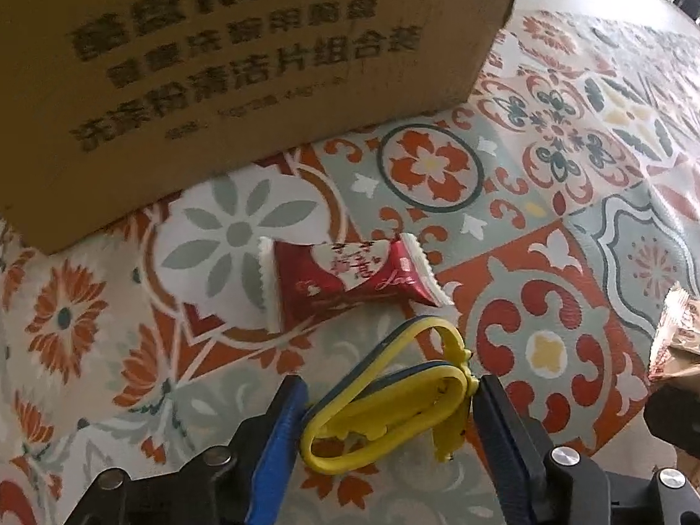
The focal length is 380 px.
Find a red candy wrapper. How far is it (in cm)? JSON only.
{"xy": [306, 282], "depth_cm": 12.6}
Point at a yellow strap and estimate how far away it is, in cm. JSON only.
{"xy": [426, 396], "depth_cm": 11.6}
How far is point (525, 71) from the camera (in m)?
0.219
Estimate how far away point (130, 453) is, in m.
0.111
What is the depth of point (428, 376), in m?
0.111
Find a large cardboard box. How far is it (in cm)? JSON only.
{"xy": [110, 38], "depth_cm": 6.9}
